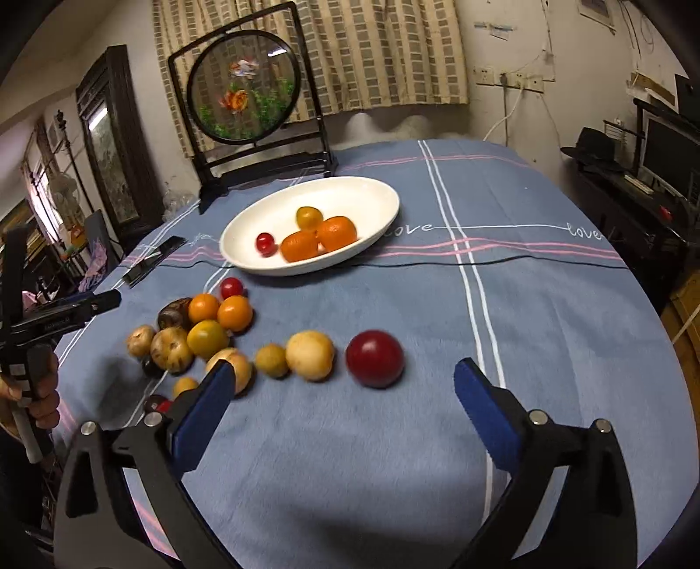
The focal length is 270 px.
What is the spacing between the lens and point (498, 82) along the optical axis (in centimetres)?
76.7

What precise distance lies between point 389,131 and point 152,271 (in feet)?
3.518

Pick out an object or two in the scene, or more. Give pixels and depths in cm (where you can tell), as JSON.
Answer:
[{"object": "yellow fruit", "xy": [309, 218], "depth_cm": 34.2}, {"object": "framed goldfish screen", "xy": [245, 88], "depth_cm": 46.1}, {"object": "black cable", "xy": [518, 257]}, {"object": "white oval dish", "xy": [245, 228], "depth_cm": 40.2}, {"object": "black tablet", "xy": [153, 258], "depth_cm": 43.4}, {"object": "big red fruit", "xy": [374, 358], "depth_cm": 16.8}]

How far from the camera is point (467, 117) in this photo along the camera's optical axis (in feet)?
3.012

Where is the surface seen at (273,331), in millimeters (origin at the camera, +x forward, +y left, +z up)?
(244, 69, -43)

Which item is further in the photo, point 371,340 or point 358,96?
point 358,96

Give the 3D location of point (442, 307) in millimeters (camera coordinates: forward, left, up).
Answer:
(225, -84, -19)

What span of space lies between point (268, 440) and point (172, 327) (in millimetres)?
165

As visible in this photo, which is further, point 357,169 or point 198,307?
point 357,169

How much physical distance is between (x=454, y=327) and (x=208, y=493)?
229 millimetres

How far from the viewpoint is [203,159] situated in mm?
589

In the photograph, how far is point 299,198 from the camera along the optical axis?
44.8 centimetres

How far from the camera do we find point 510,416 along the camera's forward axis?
0.064 metres

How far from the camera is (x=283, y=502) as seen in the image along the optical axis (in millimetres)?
125

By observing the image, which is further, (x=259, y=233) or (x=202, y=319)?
(x=259, y=233)

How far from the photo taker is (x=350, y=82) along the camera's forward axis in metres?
0.906

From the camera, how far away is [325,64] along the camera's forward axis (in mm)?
802

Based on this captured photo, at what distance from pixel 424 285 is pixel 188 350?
9.35 inches
